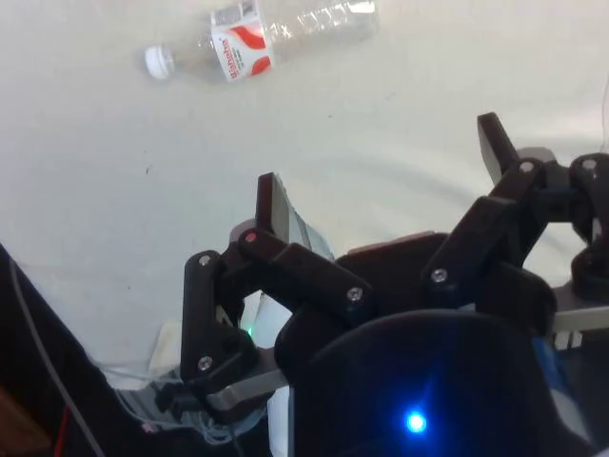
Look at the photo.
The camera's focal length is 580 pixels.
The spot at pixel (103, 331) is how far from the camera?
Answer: Roughly 88.8 cm.
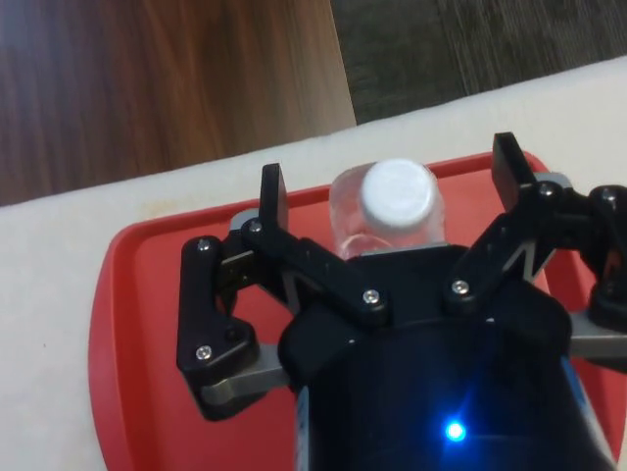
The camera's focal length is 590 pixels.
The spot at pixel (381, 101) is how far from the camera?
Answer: Roughly 130.7 cm.
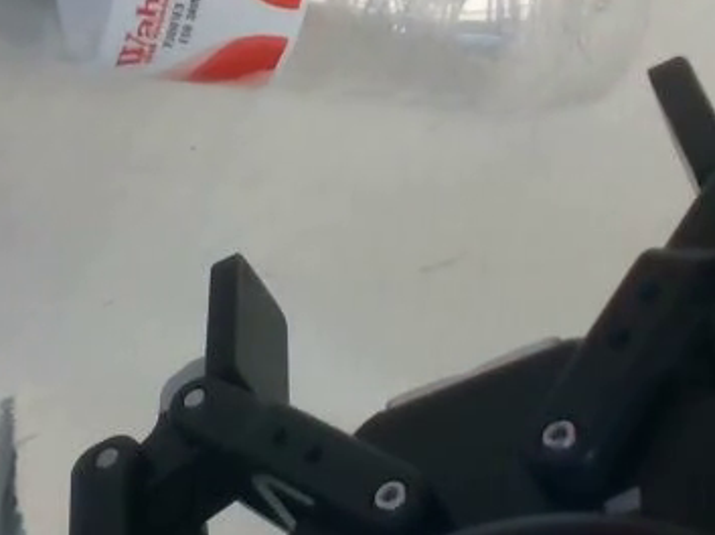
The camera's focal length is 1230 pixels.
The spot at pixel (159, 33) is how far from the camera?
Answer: Roughly 30.5 cm.
